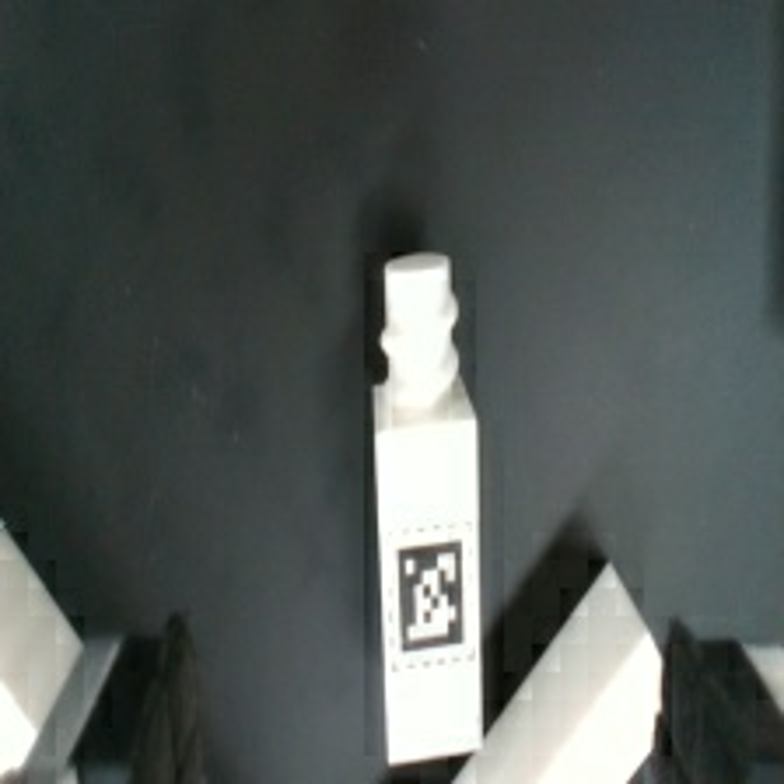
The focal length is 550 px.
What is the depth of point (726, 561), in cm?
20.8
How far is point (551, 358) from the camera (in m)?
0.193
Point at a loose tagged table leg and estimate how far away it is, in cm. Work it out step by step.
Position in the image: (428, 526)
Endpoints: (376, 510), (477, 507)
Apparent size = sqrt((477 - 376)**2 + (510 - 507)**2) = 101 px
Real size ~ 3.0 cm
Distance = focal length * real size / apparent size = 550 * 3.0 / 101 = 16.3 cm
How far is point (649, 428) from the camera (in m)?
0.199
